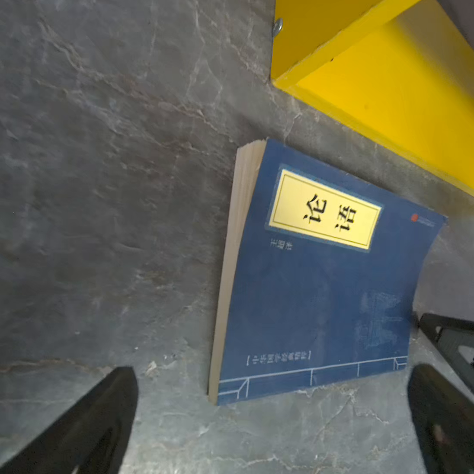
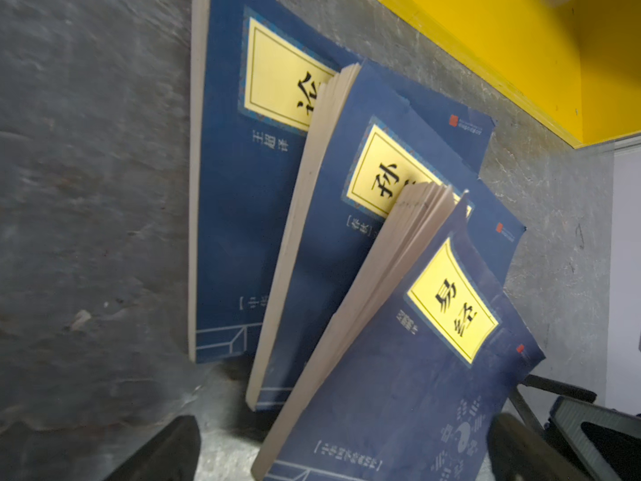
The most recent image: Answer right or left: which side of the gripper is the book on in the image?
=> right
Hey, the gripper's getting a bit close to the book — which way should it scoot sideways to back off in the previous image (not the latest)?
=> left
